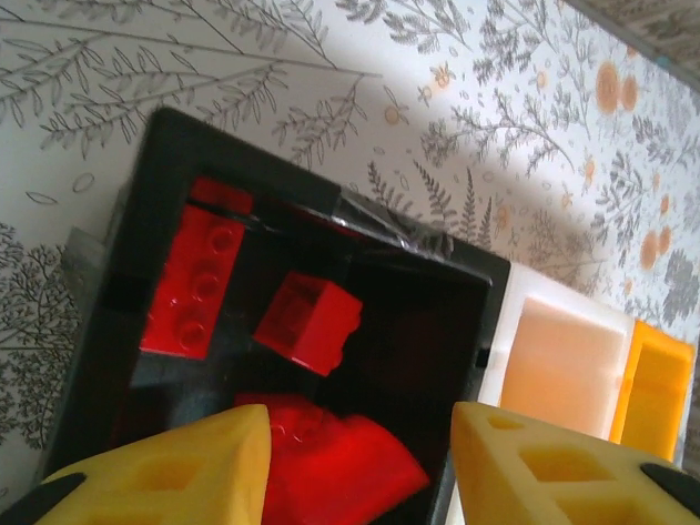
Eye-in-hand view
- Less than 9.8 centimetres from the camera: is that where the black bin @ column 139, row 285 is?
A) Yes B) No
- A) Yes
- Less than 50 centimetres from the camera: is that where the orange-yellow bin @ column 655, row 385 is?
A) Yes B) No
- A) Yes
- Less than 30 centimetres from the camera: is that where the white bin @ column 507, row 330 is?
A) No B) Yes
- B) Yes
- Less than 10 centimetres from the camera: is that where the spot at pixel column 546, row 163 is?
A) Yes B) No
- B) No
